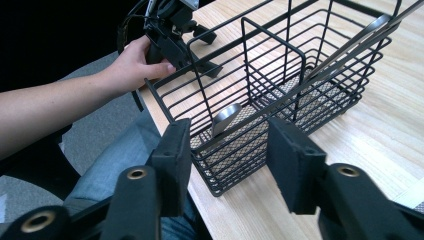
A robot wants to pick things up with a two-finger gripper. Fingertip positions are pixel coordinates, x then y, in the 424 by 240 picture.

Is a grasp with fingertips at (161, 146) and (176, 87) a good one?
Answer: Yes

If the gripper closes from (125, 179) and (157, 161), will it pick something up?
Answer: No

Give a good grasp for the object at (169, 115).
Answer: [[153, 122], [181, 106]]

